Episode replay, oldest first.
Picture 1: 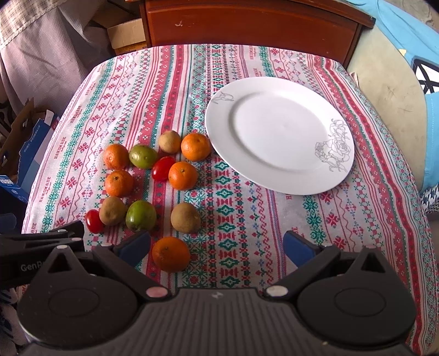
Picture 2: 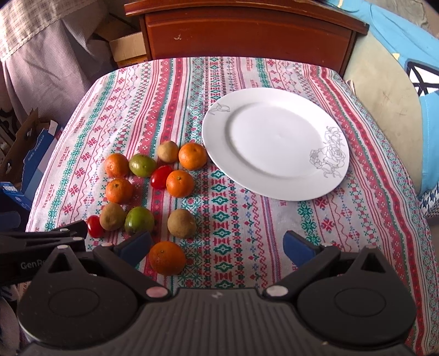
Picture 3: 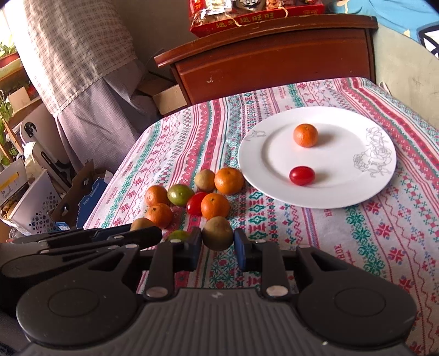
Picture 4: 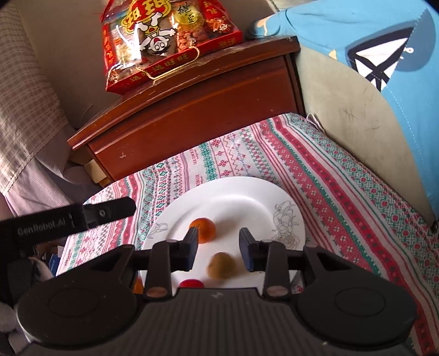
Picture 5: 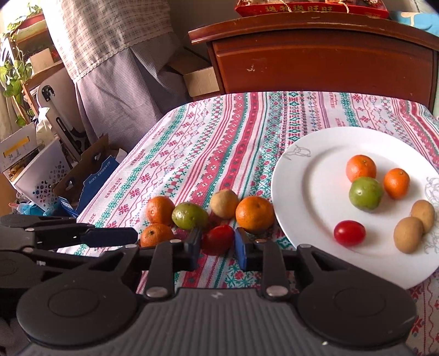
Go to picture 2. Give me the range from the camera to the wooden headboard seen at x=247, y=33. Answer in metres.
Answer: about 0.318 meters
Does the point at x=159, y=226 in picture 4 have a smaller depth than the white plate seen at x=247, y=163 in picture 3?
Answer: no
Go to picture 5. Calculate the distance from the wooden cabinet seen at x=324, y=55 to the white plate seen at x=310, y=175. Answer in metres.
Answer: about 0.229 meters
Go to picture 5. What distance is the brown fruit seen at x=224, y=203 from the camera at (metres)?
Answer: about 0.182 meters
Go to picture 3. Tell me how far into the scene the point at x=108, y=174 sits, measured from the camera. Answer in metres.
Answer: about 0.556 meters
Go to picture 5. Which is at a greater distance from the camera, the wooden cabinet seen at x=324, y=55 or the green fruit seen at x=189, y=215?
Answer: the wooden cabinet
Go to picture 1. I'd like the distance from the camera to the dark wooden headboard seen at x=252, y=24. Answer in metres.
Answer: about 0.299 meters
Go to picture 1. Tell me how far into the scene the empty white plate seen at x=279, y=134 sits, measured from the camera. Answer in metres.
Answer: about 0.249 meters
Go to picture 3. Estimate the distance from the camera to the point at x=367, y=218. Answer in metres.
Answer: about 0.148 meters
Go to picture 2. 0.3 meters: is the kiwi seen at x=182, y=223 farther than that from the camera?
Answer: no
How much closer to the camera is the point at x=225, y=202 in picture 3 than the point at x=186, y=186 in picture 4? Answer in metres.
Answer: 0.141 meters
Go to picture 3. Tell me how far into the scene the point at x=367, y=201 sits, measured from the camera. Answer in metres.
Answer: about 0.160 meters
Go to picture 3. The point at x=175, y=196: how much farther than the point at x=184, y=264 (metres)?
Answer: about 0.141 meters
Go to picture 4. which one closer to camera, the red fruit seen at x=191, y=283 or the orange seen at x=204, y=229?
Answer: the red fruit
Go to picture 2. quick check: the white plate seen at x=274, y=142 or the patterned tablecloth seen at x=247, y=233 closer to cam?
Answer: the patterned tablecloth
